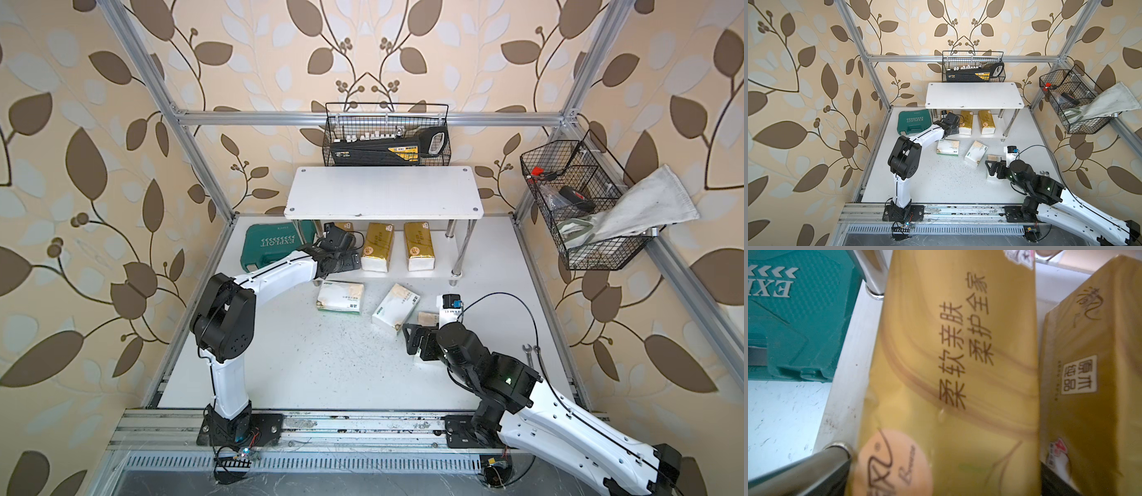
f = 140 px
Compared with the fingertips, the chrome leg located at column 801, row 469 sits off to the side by 8.1 centimeters left.
